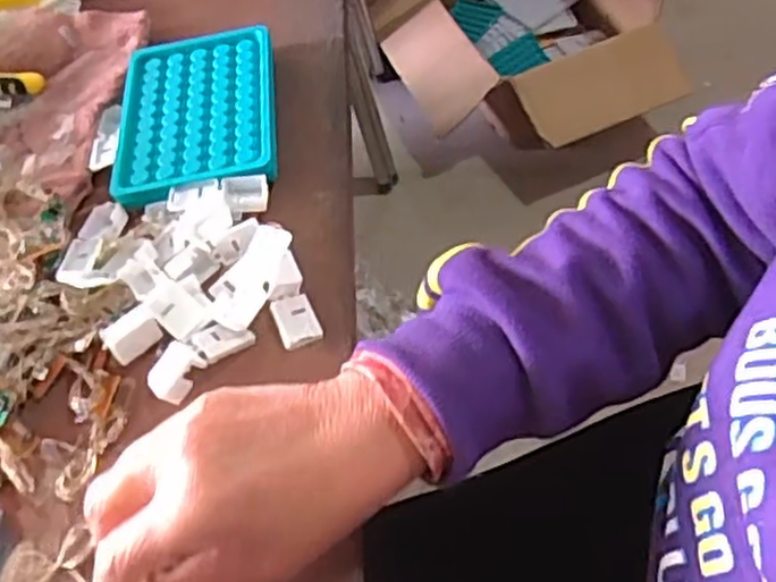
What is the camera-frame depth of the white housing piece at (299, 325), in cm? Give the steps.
Opposite edges: (286, 296), (305, 345)
Real size parallel to the image plane ≈ 2.6 cm
Size in the image = sqrt((305 - 286)^2 + (345 - 296)^2) = 53 px
Focal length ≈ 800 px
Distance = focal length * real size / size in the image = 800 * 2.6 / 53 = 39.2 cm
